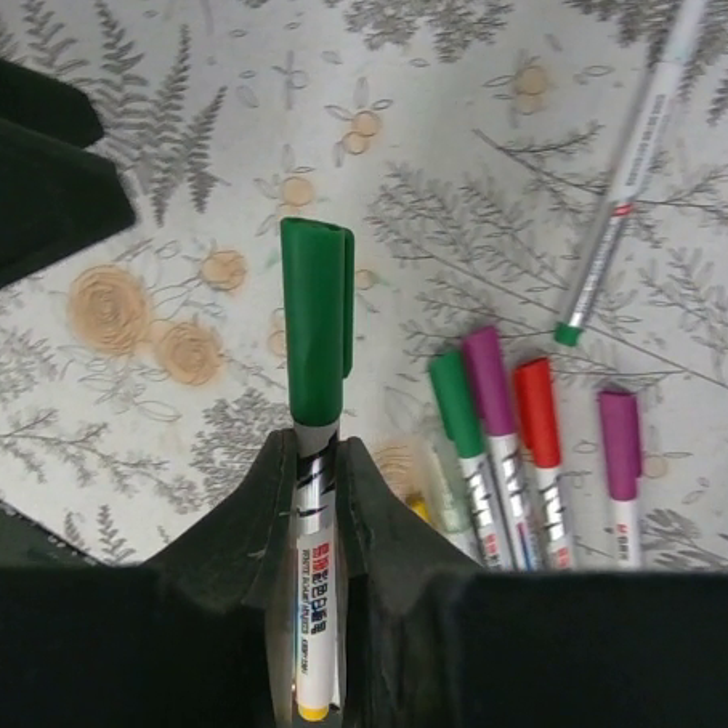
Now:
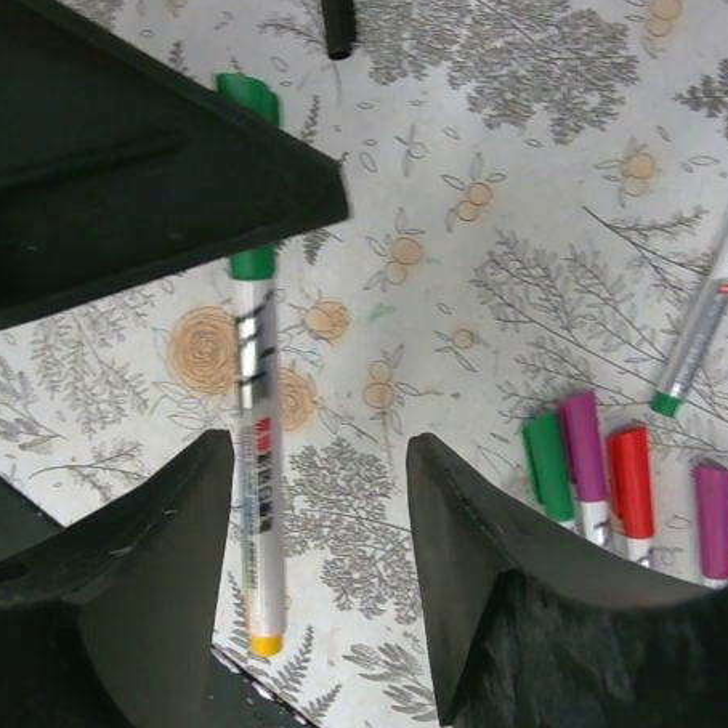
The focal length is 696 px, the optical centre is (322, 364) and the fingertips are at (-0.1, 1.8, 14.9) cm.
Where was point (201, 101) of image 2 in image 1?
out of view
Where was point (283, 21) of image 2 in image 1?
out of view
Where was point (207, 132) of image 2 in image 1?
out of view
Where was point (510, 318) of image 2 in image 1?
[409, 254]
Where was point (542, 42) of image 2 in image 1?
out of view
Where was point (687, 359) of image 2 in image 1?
[585, 287]
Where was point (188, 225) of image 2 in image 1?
out of view
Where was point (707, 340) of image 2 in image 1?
[606, 265]
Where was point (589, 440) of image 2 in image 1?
[493, 375]
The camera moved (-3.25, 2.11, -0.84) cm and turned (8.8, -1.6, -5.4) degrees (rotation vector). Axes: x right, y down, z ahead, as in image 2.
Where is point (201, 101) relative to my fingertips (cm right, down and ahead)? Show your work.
Same point in image 1: out of view, so can't triangulate
Estimated depth ≈ 13.0 cm
Right of the camera = (x - centre x) × depth / focal length = (201 - 322) × 13.0 / 696 = -2.3 cm
Down from the camera = (y - centre y) × depth / focal length = (101 - 364) × 13.0 / 696 = -4.9 cm
From the fingertips = (right, down, depth) - fingertips = (-2.3, -4.9, 13.0) - (-0.1, 1.8, 14.9) = (-2.2, -6.7, -1.9) cm
Between the fingers? no
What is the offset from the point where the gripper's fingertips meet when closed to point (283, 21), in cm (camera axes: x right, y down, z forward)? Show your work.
Same point in image 1: out of view, so can't triangulate
Estimated depth ≈ 29.8 cm
Right of the camera = (x - centre x) × depth / focal length = (283 - 322) × 29.8 / 696 = -1.7 cm
Down from the camera = (y - centre y) × depth / focal length = (21 - 364) × 29.8 / 696 = -14.7 cm
From the fingertips = (right, down, depth) - fingertips = (-1.7, -14.7, 29.8) - (-0.1, 1.8, 14.9) = (-1.6, -16.5, 14.9) cm
Between the fingers? no
